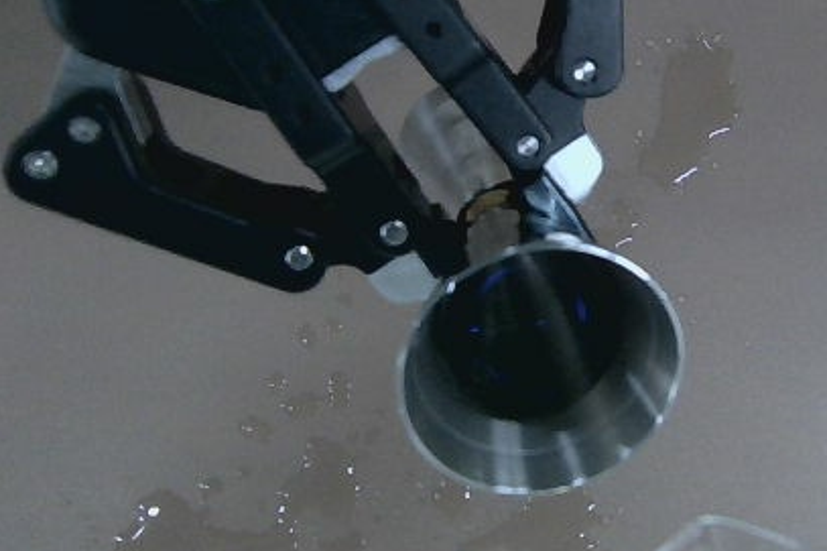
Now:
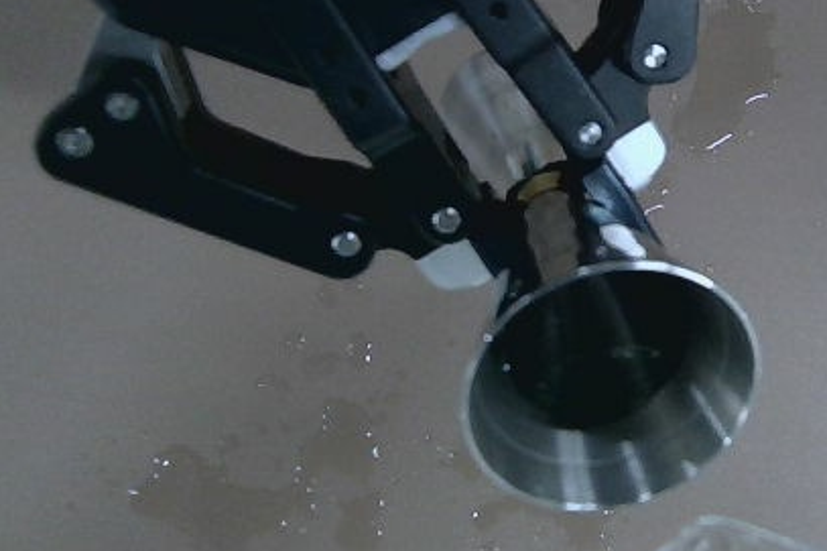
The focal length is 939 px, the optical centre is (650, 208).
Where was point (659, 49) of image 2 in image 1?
[588, 65]
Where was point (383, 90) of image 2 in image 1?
[328, 107]
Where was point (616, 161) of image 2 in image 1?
[555, 173]
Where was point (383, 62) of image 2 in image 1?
[329, 83]
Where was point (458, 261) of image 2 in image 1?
[408, 274]
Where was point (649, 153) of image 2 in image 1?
[586, 165]
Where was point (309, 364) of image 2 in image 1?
[290, 405]
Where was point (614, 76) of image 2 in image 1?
[549, 92]
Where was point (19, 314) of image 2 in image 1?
[7, 363]
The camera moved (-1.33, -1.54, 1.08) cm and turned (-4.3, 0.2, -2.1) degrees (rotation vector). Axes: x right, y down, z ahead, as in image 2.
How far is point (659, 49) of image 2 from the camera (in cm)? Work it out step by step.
Match in image 1: (588, 65)
Lens distortion: small
Corrected for the turn = (588, 65) rotated by (4.3, -0.2, 2.1) degrees = (590, -10)
Disparity in x = 590 - 659 = -69 px
Pixels from centre = 590 - 650 = -60 px
Depth = (focal length · move right - pixels from centre · move ahead) / disparity = (939 · (-1.33) - (-60) · 1.08) / (-69) = (-1248.87 - (-64.8)) / (-69) = -1184.07 / (-69) = 17.2 cm
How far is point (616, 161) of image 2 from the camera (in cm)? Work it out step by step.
Match in image 1: (555, 173)
Lens distortion: small
Corrected for the turn = (555, 173) rotated by (4.3, -0.2, 2.1) degrees = (554, 99)
Disparity in x = 554 - 616 = -62 px
Pixels from centre = 554 - 650 = -96 px
Depth = (focal length · move right - pixels from centre · move ahead) / disparity = (939 · (-1.33) - (-96) · 1.08) / (-62) = (-1248.87 - (-103.68)) / (-62) = -1145.19 / (-62) = 18.5 cm
